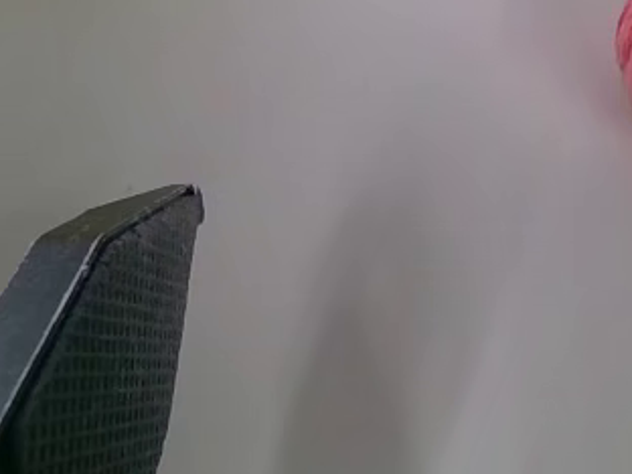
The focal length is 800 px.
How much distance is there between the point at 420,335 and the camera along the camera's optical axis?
0.472ft

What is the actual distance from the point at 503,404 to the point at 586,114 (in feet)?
0.253

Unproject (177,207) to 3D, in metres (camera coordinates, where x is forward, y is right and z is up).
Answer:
(0.095, -0.016, 0.004)

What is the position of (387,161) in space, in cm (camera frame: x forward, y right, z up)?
(16.7, 1.5, 1.6)

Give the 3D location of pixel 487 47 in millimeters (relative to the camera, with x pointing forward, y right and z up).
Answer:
(190, 42, 46)

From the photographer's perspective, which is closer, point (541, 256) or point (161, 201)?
point (161, 201)

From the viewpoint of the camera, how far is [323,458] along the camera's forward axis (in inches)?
5.10

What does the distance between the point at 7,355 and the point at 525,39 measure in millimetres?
160

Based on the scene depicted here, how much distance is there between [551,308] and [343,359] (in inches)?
1.59

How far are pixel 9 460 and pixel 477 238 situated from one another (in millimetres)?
110

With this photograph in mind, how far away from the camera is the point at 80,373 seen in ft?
0.229

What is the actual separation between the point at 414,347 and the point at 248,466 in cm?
3.5

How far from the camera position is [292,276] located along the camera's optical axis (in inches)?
5.84

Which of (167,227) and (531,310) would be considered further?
(531,310)

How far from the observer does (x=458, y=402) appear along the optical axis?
0.137m

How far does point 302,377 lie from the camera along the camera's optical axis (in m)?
0.137

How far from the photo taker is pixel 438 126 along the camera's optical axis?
17.4cm

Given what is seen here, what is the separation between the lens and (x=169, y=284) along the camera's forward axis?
0.304 feet

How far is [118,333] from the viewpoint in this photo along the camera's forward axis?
78mm

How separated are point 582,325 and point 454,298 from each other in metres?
0.024
